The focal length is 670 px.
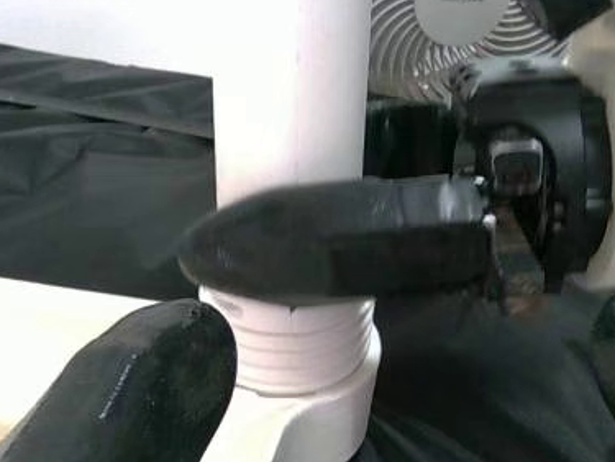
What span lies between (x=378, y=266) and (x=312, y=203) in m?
0.019

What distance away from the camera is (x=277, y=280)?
0.151m

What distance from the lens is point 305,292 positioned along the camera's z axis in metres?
0.151

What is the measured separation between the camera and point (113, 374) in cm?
7.0

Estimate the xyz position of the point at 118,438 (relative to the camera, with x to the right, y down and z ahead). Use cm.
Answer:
(-1.7, 1.9, 6.2)

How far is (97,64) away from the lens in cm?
53.7

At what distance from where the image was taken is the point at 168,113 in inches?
17.63

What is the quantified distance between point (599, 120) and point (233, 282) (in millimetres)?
89

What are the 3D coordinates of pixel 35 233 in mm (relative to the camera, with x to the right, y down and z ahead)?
(-121, 2, 308)

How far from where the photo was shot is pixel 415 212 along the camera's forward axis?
0.454 feet

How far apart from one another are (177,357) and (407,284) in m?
0.077

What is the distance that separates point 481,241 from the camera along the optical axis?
13.9cm

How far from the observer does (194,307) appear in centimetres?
9.8

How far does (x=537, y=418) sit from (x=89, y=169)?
26.6 cm

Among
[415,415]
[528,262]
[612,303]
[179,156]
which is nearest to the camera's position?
[612,303]

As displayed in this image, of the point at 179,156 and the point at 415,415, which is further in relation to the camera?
the point at 179,156

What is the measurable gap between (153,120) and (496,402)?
299 millimetres

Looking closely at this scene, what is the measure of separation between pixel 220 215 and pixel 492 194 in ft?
0.201

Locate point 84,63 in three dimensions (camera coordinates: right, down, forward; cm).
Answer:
(-17.1, -12.9, 53.8)

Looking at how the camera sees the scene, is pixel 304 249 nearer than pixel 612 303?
No

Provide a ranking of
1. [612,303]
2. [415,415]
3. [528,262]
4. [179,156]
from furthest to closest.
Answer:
[179,156], [415,415], [528,262], [612,303]

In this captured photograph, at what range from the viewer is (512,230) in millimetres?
141

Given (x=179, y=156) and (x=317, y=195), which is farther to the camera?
(x=179, y=156)
